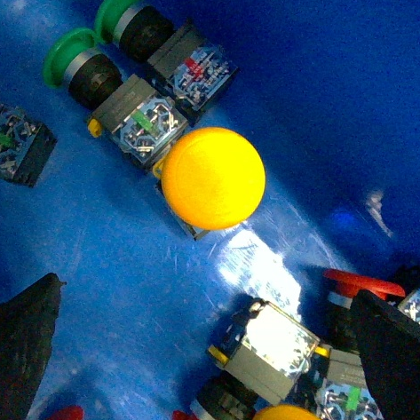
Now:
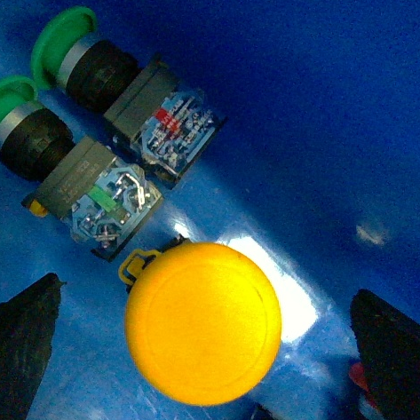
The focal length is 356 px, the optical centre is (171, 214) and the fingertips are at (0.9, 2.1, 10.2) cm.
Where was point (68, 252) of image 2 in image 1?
[112, 167]
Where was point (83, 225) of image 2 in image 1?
[127, 139]
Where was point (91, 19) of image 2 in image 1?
out of view
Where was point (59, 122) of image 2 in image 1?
[113, 65]
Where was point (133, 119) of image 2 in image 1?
[168, 65]
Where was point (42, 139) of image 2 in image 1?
[101, 74]
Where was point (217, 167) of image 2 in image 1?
[232, 112]
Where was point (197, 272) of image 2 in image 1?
[210, 141]
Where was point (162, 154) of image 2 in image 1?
[188, 92]
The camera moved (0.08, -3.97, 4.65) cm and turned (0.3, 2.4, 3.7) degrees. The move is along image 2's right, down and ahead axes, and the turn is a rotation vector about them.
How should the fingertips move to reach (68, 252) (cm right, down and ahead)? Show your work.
Same point in image 1: (112, 167)
Lens distortion: small
With the camera's turn undone = (112, 167) rotated by (-0.3, -2.4, -3.7) degrees = (94, 173)
Disparity in y = 173 - 252 = -79 px
Pixels from centre = 173 - 214 = -41 px
Depth = (focal length * move down - pixels from centre * move ahead) / disparity = (356 * (-3.97) - (-41) * 4.65) / (-79) = (-1413.32 - (-190.65)) / (-79) = -1222.67 / (-79) = 15.5 cm
Right of the camera = (x - centre x) * depth / focal length = (68 - 171) * 15.5 / 356 = -4.5 cm
Down from the camera = (y - centre y) * depth / focal length = (252 - 214) * 15.5 / 356 = 1.7 cm
Offset = (right, down, depth) - fingertips = (-4.5, 1.7, 15.5) - (0.9, 2.1, 10.2) = (-5.4, -0.4, 5.3) cm
Between the fingers? no
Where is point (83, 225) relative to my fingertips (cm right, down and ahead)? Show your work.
Same point in image 1: (127, 139)
Lens distortion: small
With the camera's turn undone = (127, 139) rotated by (-0.3, -2.4, -3.7) degrees = (107, 144)
Disparity in y = 144 - 225 = -81 px
Pixels from centre = 144 - 214 = -70 px
Depth = (focal length * move down - pixels from centre * move ahead) / disparity = (356 * (-3.97) - (-70) * 4.65) / (-81) = (-1413.32 - (-325.5)) / (-81) = -1087.82 / (-81) = 13.4 cm
Right of the camera = (x - centre x) * depth / focal length = (83 - 171) * 13.4 / 356 = -3.3 cm
Down from the camera = (y - centre y) * depth / focal length = (225 - 214) * 13.4 / 356 = 0.4 cm
Offset = (right, down, depth) - fingertips = (-3.3, 0.4, 13.4) - (0.9, 2.1, 10.2) = (-4.2, -1.7, 3.2) cm
Between the fingers? no
